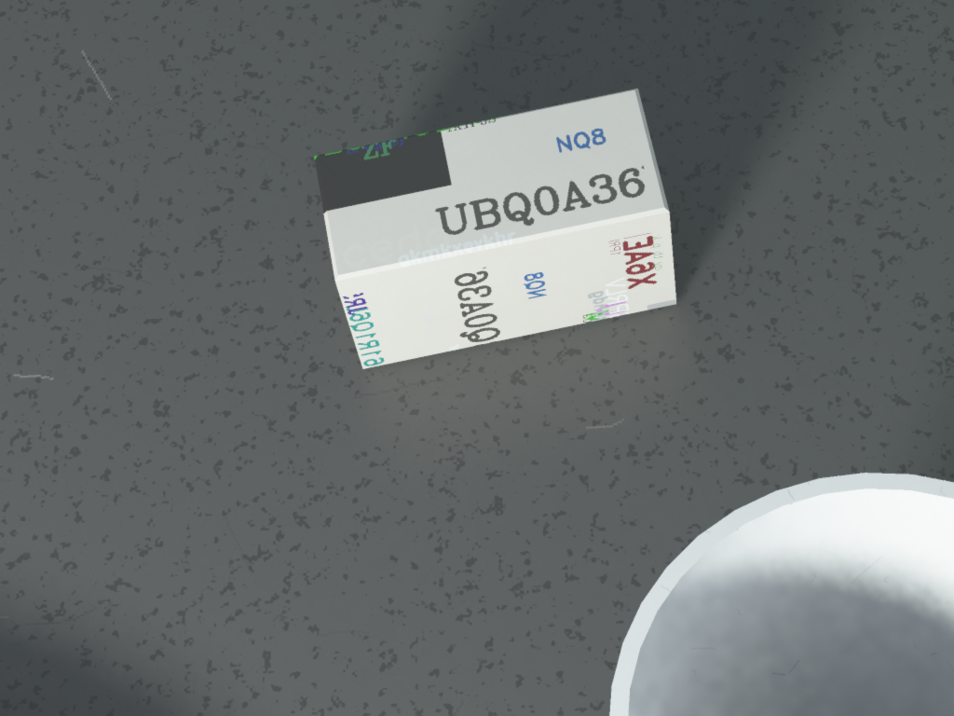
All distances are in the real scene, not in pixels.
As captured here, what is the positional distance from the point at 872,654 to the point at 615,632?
65 millimetres

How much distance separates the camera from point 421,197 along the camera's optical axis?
0.509 metres

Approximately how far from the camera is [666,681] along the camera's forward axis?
0.417m

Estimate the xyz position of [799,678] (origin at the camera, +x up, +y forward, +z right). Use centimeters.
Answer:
(-6.0, 45.6, 6.0)

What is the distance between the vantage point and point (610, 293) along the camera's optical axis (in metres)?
0.526

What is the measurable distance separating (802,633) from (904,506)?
0.042 meters

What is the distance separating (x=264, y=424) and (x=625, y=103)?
4.14 inches

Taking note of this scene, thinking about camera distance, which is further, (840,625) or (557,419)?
(557,419)

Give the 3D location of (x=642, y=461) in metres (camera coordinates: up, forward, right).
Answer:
(-0.022, 0.518, 0.035)

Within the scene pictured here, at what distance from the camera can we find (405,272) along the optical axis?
504mm

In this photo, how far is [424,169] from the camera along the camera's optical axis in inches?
20.18

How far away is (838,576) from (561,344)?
120 millimetres

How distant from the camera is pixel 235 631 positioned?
51.0 cm

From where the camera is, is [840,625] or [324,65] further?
[324,65]

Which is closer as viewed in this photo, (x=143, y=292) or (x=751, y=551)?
(x=751, y=551)

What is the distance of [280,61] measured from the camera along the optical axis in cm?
57.9

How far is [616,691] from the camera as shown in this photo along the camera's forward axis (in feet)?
1.305
